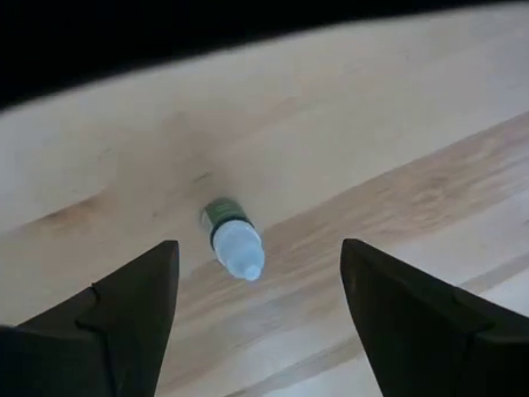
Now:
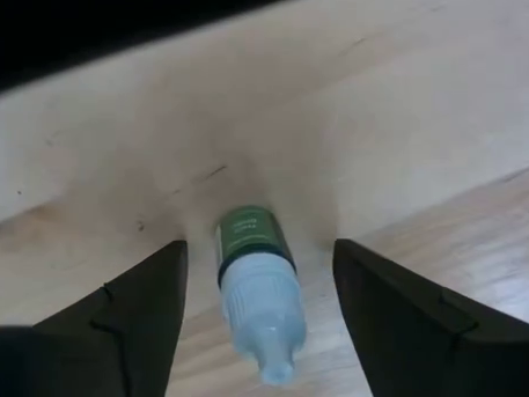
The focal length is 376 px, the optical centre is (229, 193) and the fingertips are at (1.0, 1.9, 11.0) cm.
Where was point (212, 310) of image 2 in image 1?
[206, 265]
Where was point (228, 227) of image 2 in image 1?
[213, 209]
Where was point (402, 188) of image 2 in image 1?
[322, 181]
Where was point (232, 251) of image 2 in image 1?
[218, 221]
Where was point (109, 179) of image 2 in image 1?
[136, 182]
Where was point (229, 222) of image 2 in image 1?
[213, 207]
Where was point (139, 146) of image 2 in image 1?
[156, 160]
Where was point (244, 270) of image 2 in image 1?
[226, 231]
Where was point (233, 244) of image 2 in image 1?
[218, 217]
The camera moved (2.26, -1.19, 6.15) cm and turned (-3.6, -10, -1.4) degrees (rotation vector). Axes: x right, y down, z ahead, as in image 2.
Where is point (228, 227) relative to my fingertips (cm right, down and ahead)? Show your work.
Same point in image 1: (213, 209)
Lens distortion: small
Without the rotation = (213, 209) rotated by (3.6, 10, 1.4) degrees = (279, 186)
Parallax in x = 279 − 228 = 51 px
Pixels from centre = 279 − 229 = 50 px
Depth = (focal length × move right − pixels from centre × move ahead) / parallax = (376 × 2.26 − 50 × 6.15) / 51 = (849.76 − 307.5) / 51 = 542.26 / 51 = 10.6 cm
Right of the camera = (x − centre x) × depth / focal length = (228 − 229) × 10.6 / 376 = 0.0 cm
Down from the camera = (y − centre y) × depth / focal length = (227 − 193) × 10.6 / 376 = 1.0 cm
Offset = (right, down, depth) − fingertips = (0.0, 1.0, 10.6) − (1.0, 1.9, 11.0) = (-1.0, -0.9, -0.4) cm
Between the fingers? maybe
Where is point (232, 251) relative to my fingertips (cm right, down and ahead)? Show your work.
Same point in image 1: (218, 221)
Lens distortion: small
Without the rotation = (218, 221) rotated by (3.6, 10, 1.4) degrees = (284, 198)
Parallax in y = 198 − 251 = -53 px
Pixels from centre = 198 − 193 = 5 px
Depth = (focal length × move down − pixels from centre × move ahead) / parallax = (376 × (-1.19) − 5 × 6.15) / (-53) = (-447.44 − 30.75) / (-53) = -478.19 / (-53) = 9.0 cm
Right of the camera = (x − centre x) × depth / focal length = (232 − 229) × 9.0 / 376 = 0.1 cm
Down from the camera = (y − centre y) × depth / focal length = (251 − 193) × 9.0 / 376 = 1.4 cm
Offset = (right, down, depth) − fingertips = (0.1, 1.4, 9.0) − (1.0, 1.9, 11.0) = (-0.9, -0.5, -2.0) cm
Between the fingers? maybe
